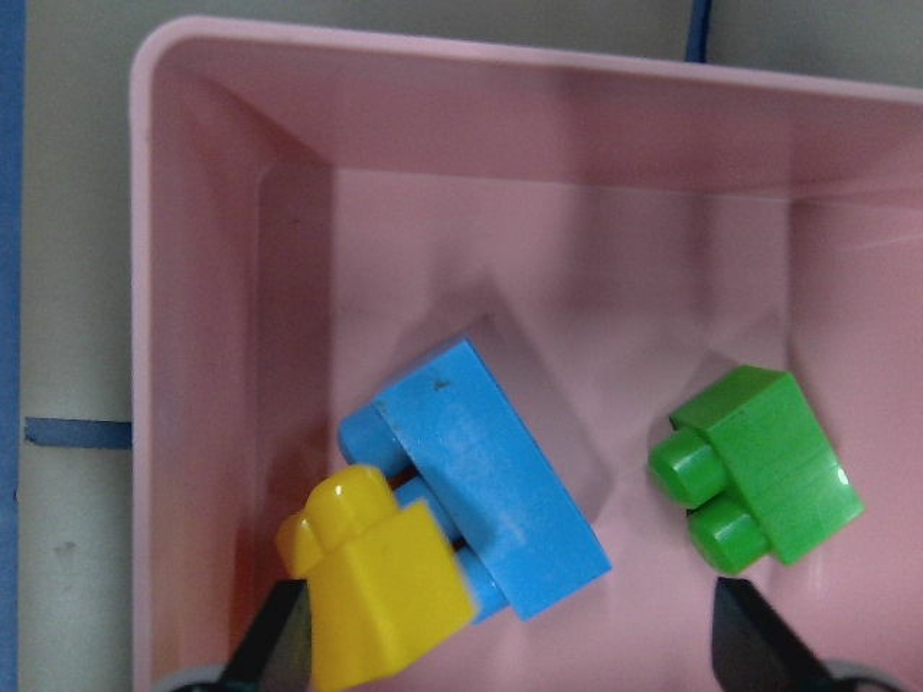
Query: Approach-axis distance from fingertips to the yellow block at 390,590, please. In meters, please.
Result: 0.035
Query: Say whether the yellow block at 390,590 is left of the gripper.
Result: yes
